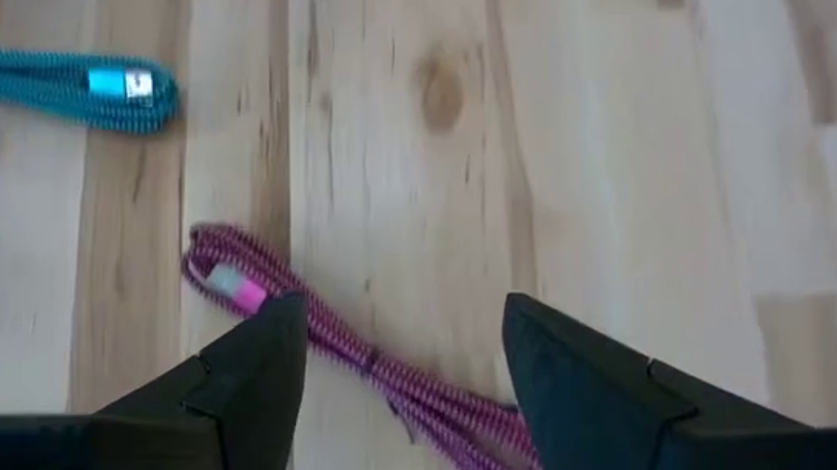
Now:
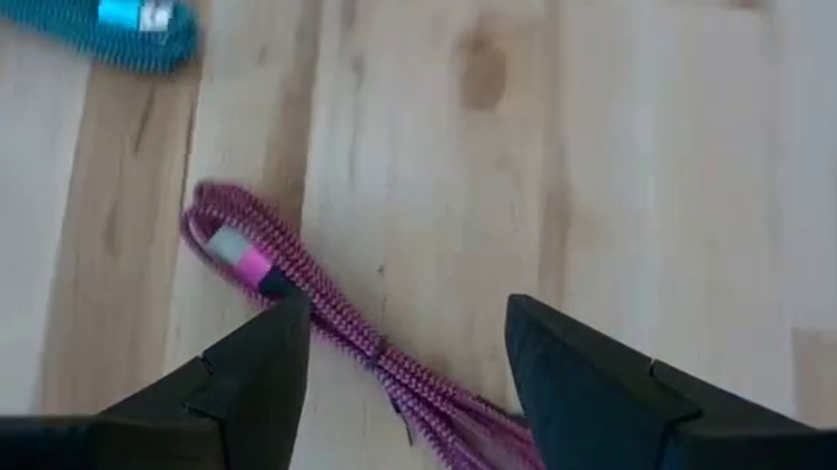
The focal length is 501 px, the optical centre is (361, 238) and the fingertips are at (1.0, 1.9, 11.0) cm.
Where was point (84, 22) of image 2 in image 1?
[77, 95]
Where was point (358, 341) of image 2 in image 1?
[351, 352]
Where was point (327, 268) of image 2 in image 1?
[317, 290]
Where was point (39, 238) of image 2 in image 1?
[56, 292]
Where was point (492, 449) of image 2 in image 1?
[488, 439]
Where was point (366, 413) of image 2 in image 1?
[366, 418]
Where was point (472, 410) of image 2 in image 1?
[468, 408]
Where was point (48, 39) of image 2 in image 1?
[47, 114]
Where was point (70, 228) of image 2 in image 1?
[82, 281]
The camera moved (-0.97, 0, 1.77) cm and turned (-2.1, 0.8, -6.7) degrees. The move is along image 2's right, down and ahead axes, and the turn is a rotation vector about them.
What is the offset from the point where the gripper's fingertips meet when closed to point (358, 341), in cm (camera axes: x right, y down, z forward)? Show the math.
Same point in image 1: (351, 352)
Lens distortion: small
Without the rotation = (351, 352) rotated by (2.1, -0.8, 6.7) degrees = (332, 331)
Shift in x = 332 - 358 = -26 px
Pixels from centre = 332 - 361 = -29 px
Depth = (focal length * move right - pixels from centre * move ahead) / shift = (501 * (-0.97) - (-29) * 1.77) / (-26) = (-485.97 - (-51.33)) / (-26) = -434.64 / (-26) = 16.7 cm
Right of the camera = (x - centre x) * depth / focal length = (358 - 361) * 16.7 / 501 = -0.1 cm
Down from the camera = (y - centre y) * depth / focal length = (341 - 238) * 16.7 / 501 = 3.4 cm
Offset = (right, down, depth) - fingertips = (-0.1, 3.4, 16.7) - (1.0, 1.9, 11.0) = (-1.1, 1.5, 5.7) cm
Between the fingers? no
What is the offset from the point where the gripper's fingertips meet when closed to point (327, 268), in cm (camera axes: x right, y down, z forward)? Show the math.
Same point in image 1: (317, 290)
Lens distortion: small
Without the rotation = (317, 290) rotated by (2.1, -0.8, 6.7) degrees = (305, 266)
Shift in x = 305 - 327 = -22 px
Pixels from centre = 305 - 361 = -56 px
Depth = (focal length * move right - pixels from centre * move ahead) / shift = (501 * (-0.97) - (-56) * 1.77) / (-22) = (-485.97 - (-99.12)) / (-22) = -386.85 / (-22) = 17.6 cm
Right of the camera = (x - centre x) * depth / focal length = (327 - 361) * 17.6 / 501 = -1.2 cm
Down from the camera = (y - centre y) * depth / focal length = (268 - 238) * 17.6 / 501 = 1.1 cm
Offset = (right, down, depth) - fingertips = (-1.2, 1.1, 17.6) - (1.0, 1.9, 11.0) = (-2.2, -0.8, 6.6) cm
Between the fingers? no
